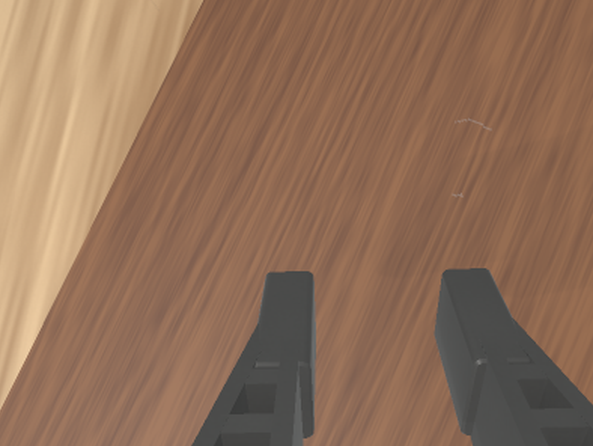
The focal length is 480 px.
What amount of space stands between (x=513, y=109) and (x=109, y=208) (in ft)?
0.37

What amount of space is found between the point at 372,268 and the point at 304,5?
0.08m

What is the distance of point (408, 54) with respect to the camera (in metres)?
0.13

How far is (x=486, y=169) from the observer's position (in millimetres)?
118

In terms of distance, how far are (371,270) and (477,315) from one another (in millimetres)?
39

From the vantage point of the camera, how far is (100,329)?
0.13 metres

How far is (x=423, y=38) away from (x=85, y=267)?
111 millimetres

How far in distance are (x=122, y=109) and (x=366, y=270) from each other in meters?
0.09

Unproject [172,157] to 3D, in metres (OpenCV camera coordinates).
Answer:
(-0.034, -0.018, 0.136)

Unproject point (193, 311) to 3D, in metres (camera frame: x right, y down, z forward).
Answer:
(-0.027, 0.023, 0.129)

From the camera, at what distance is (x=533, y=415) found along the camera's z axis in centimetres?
6.6

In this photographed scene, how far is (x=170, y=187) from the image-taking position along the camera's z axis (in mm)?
134

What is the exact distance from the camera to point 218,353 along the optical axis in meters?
0.13

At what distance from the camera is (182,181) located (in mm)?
134

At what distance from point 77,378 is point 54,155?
0.06 metres

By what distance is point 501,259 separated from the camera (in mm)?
115

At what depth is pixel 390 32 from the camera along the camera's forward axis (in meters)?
0.13

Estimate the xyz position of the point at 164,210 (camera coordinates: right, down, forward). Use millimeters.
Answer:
(-36, -4, 134)
